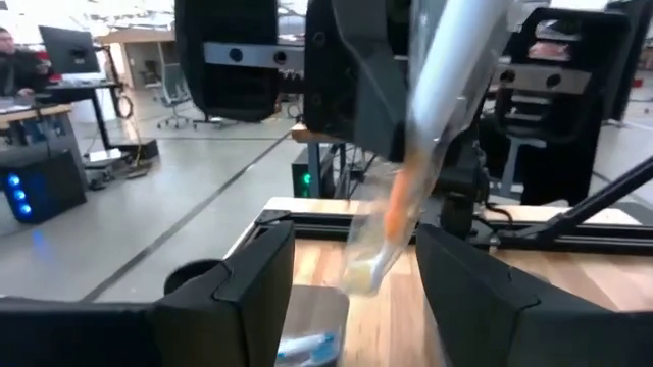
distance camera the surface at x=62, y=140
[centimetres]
330.3 cm

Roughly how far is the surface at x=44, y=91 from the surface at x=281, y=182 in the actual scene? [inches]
107.8 in

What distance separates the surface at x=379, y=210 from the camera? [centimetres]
12.7 cm

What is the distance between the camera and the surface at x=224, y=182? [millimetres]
3500 mm

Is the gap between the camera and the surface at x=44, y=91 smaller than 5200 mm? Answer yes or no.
Yes

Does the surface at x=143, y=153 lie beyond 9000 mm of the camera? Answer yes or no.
No

